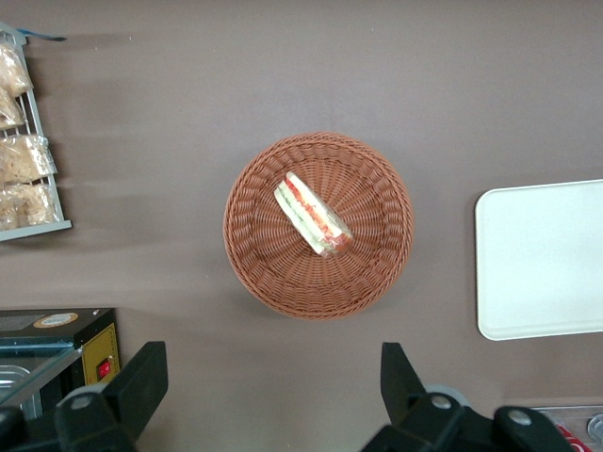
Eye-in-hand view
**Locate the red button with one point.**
(105, 369)

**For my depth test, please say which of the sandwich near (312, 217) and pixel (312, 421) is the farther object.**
Pixel (312, 421)

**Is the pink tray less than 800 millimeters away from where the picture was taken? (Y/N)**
Pink tray not visible

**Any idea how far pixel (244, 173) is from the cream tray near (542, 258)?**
518 millimeters

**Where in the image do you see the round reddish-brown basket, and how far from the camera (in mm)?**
(254, 254), 608 millimeters

